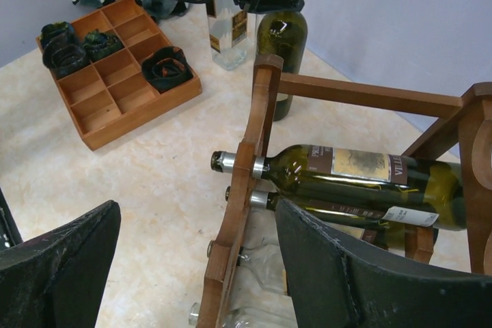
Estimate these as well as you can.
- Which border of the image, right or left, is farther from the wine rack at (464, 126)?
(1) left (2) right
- (1) left
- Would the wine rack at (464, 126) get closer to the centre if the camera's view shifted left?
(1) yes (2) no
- (2) no
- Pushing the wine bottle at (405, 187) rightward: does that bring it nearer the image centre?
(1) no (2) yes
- (1) no
